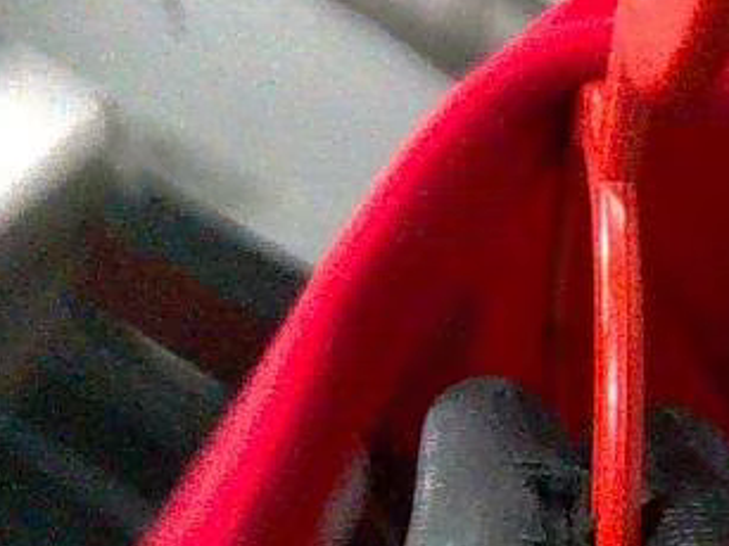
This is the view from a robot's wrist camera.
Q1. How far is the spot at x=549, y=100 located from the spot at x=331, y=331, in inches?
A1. Approx. 1.4 inches.

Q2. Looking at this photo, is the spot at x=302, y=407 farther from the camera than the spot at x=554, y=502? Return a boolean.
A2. True

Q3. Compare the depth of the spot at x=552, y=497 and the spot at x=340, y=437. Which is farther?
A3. The spot at x=340, y=437.

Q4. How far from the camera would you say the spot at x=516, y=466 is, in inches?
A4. Approx. 2.8 inches.

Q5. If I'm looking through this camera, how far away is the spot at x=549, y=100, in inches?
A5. Approx. 4.2 inches.

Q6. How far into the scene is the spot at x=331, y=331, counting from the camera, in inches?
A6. Approx. 3.8 inches.

